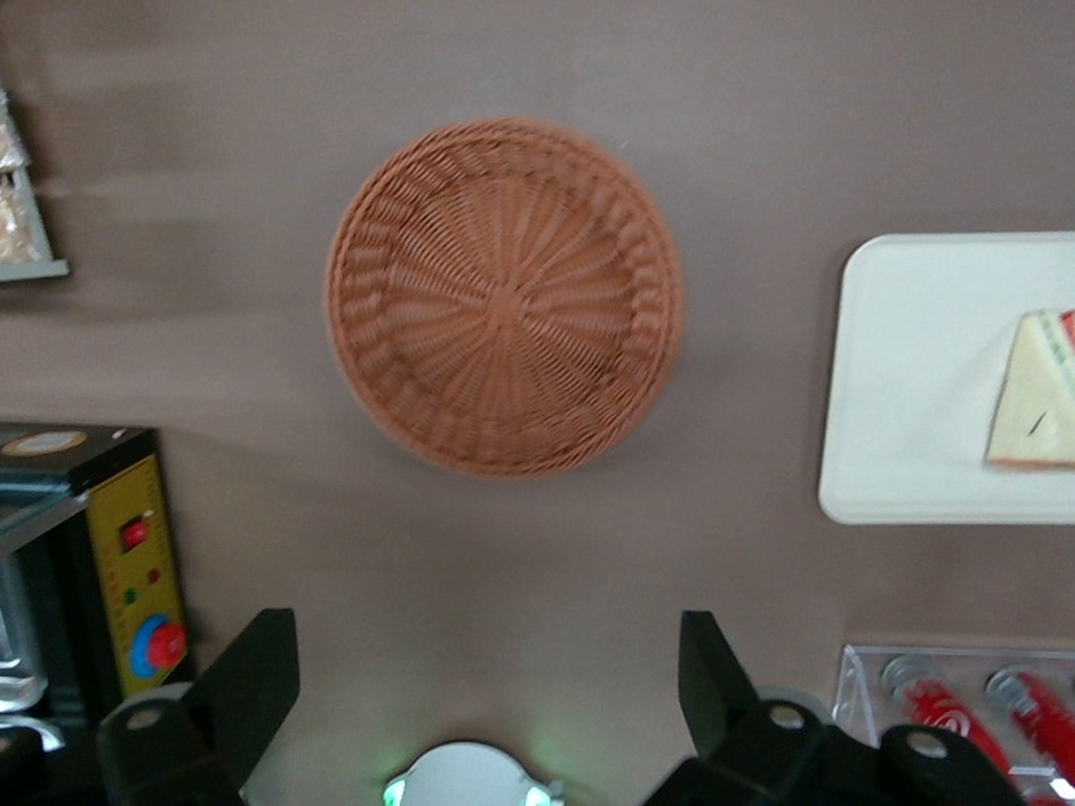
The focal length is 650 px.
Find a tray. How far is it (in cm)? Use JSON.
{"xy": [907, 387], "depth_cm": 58.7}
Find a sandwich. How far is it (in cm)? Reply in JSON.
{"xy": [1035, 393], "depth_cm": 58.3}
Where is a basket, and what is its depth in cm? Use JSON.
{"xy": [504, 294], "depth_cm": 56.9}
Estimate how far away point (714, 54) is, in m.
0.519
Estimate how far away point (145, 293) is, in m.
0.597
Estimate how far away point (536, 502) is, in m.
0.639
